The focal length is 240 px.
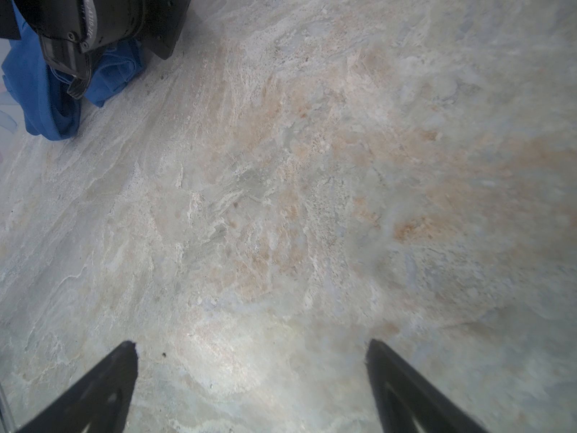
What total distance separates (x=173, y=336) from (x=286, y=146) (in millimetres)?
195

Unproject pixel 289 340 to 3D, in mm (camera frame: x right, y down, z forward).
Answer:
(-1, 87, 183)

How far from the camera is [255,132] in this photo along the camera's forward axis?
0.225m

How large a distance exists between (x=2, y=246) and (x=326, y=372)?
58.4 cm

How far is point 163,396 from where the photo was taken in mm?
210

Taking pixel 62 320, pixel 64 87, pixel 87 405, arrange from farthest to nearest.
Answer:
pixel 64 87 → pixel 62 320 → pixel 87 405

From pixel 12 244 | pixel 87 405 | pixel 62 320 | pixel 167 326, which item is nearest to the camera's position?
pixel 87 405

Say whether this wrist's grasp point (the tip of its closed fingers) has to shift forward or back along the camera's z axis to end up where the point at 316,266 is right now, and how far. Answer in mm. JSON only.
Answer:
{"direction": "forward", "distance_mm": 93}

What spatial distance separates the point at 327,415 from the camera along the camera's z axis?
16.7 cm

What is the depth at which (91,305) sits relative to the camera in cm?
26.3

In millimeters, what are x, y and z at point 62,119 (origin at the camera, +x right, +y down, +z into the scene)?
(-340, -138, 319)

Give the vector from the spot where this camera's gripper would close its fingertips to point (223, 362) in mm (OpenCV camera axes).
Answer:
(-41, 64, 104)

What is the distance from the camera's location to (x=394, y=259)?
0.561 feet

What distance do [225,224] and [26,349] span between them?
0.363 meters

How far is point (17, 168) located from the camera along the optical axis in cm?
40.0

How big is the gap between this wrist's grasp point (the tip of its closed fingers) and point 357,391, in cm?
10.7

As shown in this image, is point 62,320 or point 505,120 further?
point 62,320

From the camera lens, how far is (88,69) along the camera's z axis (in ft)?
0.604

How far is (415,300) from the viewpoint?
0.164 m

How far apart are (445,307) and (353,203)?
79 millimetres

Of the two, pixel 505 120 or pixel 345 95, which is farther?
pixel 345 95

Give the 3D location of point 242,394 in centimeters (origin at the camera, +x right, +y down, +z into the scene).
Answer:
(-3.7, 13.1, 18.8)

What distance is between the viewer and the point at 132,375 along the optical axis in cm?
8.4

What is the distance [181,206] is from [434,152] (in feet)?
0.717

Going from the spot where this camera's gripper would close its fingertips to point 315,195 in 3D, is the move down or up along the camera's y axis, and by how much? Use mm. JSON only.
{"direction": "up", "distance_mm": 65}

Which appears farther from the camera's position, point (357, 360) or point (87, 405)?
point (357, 360)

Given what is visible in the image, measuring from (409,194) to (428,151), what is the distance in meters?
0.030
